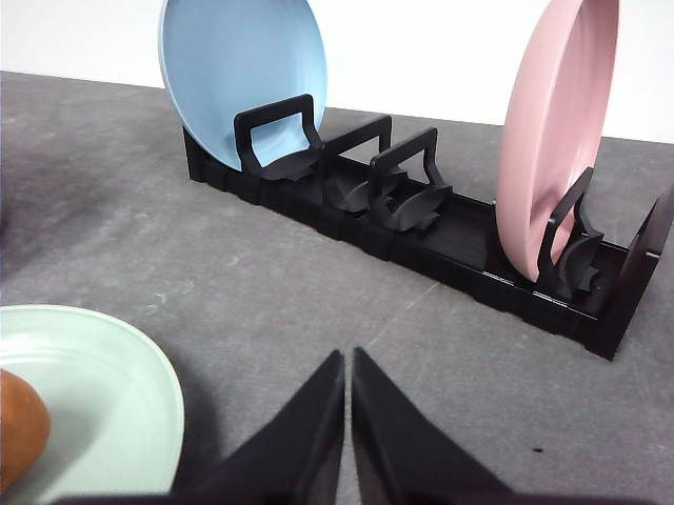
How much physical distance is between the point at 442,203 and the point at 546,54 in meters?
0.20

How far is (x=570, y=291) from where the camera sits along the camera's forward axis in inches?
12.61

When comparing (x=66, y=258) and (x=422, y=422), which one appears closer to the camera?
(x=422, y=422)

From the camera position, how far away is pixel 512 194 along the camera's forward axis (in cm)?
26.5

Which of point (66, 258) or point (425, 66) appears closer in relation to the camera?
point (66, 258)

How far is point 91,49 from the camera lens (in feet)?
2.46

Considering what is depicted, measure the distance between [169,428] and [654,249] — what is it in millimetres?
271

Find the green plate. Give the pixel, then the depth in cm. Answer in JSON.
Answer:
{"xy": [116, 389], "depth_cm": 25.1}

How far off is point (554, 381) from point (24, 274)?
1.188ft

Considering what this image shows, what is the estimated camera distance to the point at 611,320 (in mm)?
292

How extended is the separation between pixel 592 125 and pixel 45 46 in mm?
806

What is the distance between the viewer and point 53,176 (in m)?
0.47

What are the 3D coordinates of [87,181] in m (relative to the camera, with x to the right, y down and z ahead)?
(-0.252, -0.068, 0.468)

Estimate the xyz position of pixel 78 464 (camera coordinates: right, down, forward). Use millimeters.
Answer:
(-123, 98, 219)

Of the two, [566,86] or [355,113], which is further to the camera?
[355,113]

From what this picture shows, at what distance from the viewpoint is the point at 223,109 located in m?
0.46

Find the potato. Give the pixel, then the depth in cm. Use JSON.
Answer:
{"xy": [19, 426], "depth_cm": 19.5}

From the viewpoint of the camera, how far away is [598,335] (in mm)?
301

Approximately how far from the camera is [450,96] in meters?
0.68
